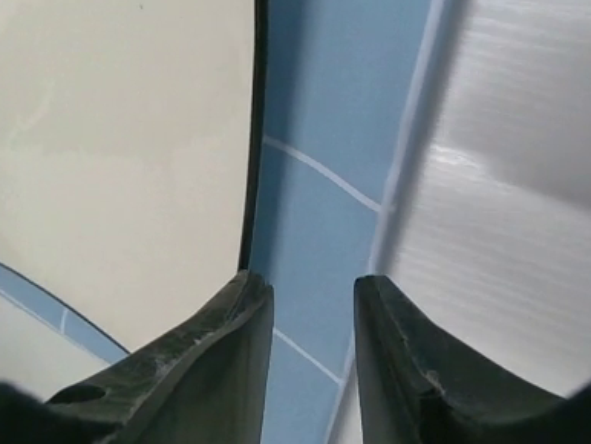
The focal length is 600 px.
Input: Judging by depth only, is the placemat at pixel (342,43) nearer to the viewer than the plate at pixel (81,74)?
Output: Yes
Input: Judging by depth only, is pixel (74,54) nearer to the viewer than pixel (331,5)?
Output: No
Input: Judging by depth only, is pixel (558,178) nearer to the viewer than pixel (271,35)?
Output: Yes
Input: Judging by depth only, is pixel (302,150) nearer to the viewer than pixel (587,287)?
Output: No
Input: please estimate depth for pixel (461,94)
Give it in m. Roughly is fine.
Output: 0.17 m
